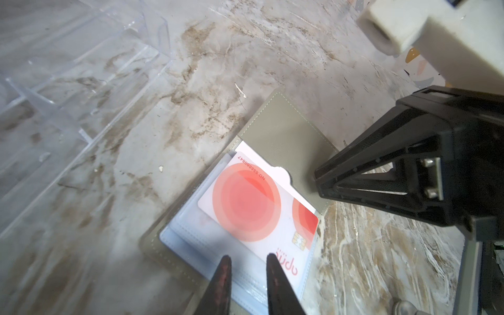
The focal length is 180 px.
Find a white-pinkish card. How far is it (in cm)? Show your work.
Position in the image: (245, 201)
Edge pixels: (217, 177), (308, 254)
Size in the image = sqrt((308 - 217)**2 + (254 - 177)**2) = 119 px
Real size ~ 8.8 cm
Distance from the camera = focal length * real size / size in the image = 180 * 8.8 / 119 = 13.3 cm
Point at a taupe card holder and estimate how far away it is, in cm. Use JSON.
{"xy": [281, 135], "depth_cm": 16.3}
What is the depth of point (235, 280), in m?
0.110
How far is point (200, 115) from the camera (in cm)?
15.5
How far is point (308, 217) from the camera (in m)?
0.146
